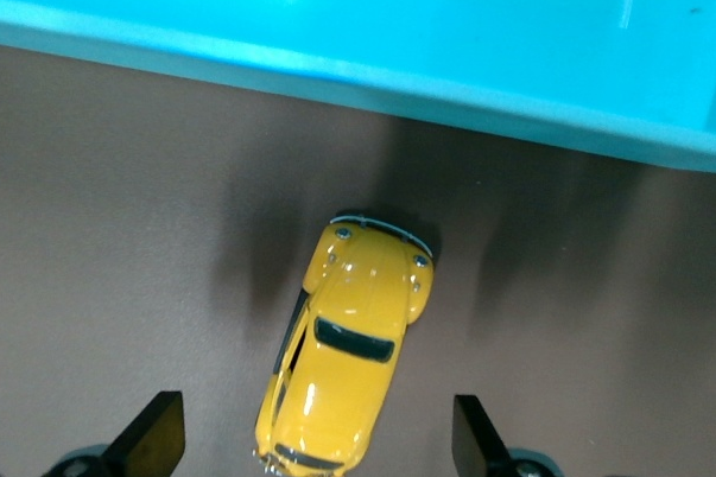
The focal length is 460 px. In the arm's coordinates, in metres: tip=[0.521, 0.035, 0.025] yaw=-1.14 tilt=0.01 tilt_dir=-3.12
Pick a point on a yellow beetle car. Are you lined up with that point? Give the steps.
Yellow beetle car: pixel (348, 356)
Where the gripper would land: (323, 401)
Gap right in the image ≈ 0.009 m
Gap up in the image ≈ 0.018 m
Image right, in the arm's axes = (cos(yaw), sin(yaw)) = (cos(-1.14), sin(-1.14)) = (0.418, -0.909)
Image up, in the arm's axes = (-sin(yaw), cos(yaw)) = (0.909, 0.418)
Move = gap right × image right + gap up × image up = 0.009 × (0.418, -0.909) + 0.018 × (0.909, 0.418) = (0.020, -0.001) m
New position = tip + move = (0.521, 0.035) + (0.020, -0.001) = (0.541, 0.034) m
Distance to move = √(0.020² + (-0.001)²) = 0.02002 m
Lined up (within 0.02 m)? 0.02002 ≥ 0.02, so no
